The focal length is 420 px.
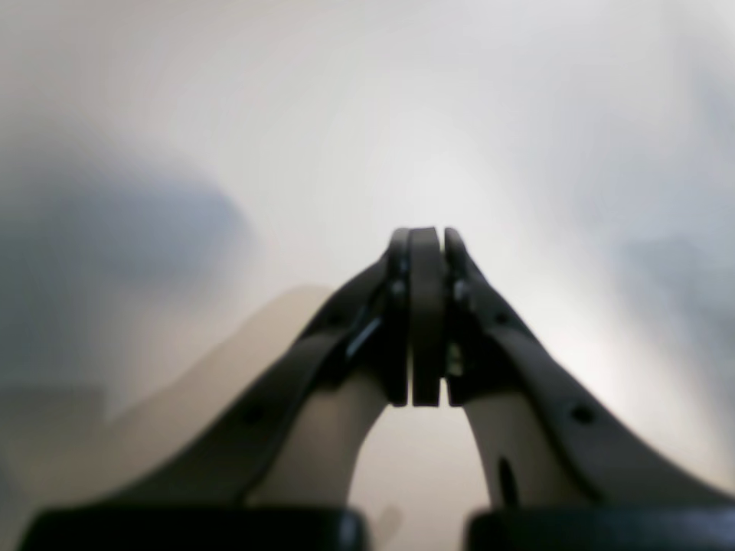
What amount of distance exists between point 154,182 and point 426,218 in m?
0.104

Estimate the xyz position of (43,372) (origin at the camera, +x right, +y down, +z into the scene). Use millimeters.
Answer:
(-110, 33, 157)

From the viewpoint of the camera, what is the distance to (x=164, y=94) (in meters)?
0.168

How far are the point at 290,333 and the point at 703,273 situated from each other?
20.1cm

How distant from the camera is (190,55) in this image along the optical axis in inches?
6.66

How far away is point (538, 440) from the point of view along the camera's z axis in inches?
2.33

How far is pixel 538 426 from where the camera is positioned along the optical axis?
5.9 centimetres

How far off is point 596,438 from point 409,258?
6.2 cm

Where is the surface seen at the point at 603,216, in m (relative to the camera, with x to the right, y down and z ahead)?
(0.112, -0.028, 0.185)

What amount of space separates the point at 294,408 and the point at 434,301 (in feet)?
0.129

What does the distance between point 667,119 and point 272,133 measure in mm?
190

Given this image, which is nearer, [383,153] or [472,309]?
[472,309]

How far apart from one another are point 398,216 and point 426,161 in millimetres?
27

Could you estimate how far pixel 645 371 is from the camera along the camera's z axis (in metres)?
0.182

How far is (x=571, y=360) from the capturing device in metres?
0.178

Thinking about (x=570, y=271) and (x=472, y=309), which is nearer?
(x=472, y=309)

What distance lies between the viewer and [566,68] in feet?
0.616

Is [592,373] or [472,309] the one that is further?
[592,373]

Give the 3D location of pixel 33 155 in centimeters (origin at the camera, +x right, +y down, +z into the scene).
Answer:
(-11.6, -4.2, 16.2)

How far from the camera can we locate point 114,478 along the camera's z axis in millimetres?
157

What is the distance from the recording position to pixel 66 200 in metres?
0.162
